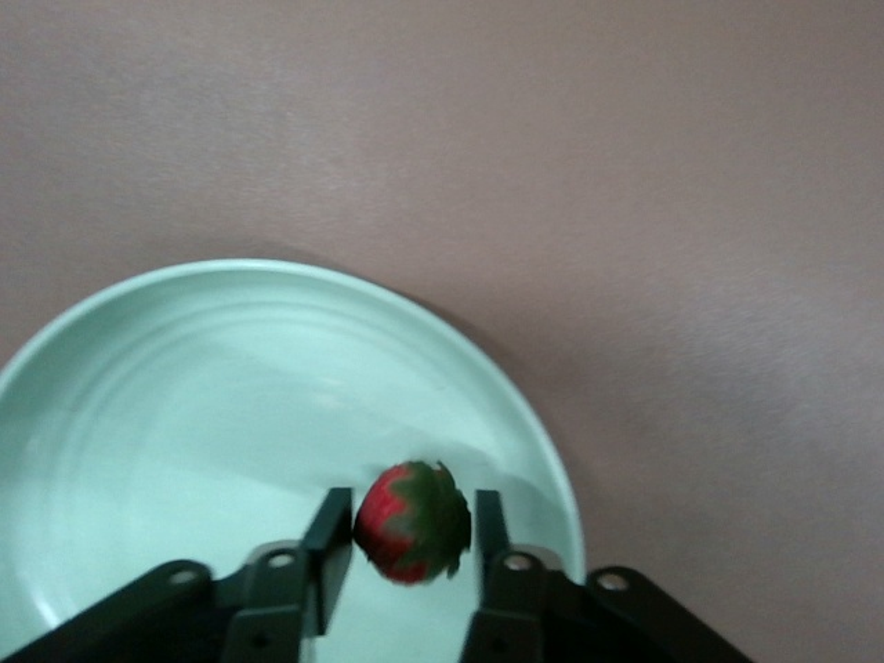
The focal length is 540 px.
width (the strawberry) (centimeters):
3.1
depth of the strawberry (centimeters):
13.6
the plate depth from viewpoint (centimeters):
17.7
